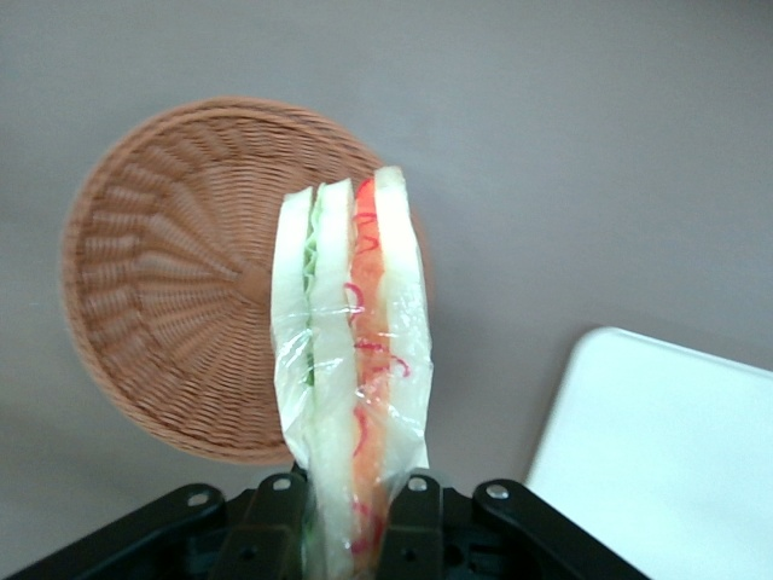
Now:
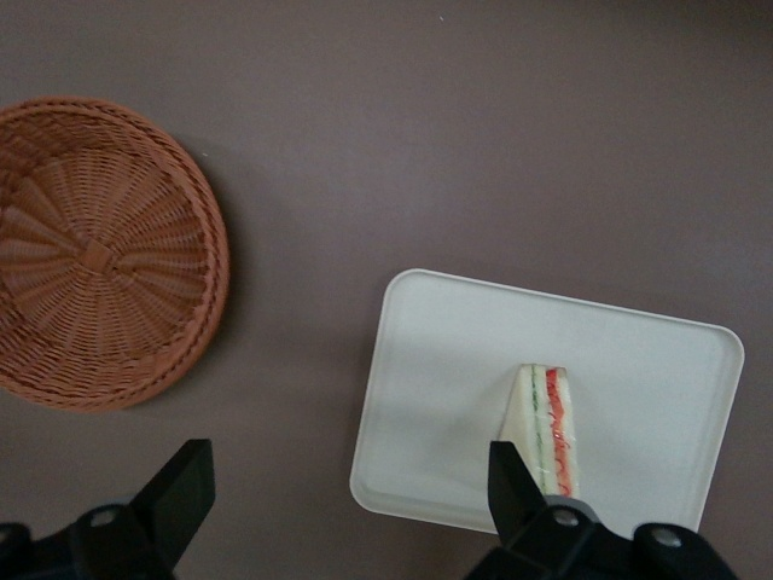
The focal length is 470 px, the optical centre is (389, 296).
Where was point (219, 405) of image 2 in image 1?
hidden
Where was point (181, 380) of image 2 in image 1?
hidden
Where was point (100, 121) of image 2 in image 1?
[290, 131]
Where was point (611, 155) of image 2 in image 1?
out of view
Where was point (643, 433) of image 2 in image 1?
out of view
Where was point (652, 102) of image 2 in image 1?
out of view
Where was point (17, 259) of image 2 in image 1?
[158, 276]
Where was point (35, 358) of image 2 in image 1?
[174, 393]
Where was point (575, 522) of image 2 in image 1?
on the gripper
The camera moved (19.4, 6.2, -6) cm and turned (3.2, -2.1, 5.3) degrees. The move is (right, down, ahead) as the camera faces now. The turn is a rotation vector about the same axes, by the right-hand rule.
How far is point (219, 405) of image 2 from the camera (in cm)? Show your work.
Match in image 1: hidden, so can't triangulate
Depth by eye: about 49.9 cm
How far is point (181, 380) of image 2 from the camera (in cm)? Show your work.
Match in image 1: hidden, so can't triangulate
Depth by eye: about 49.7 cm
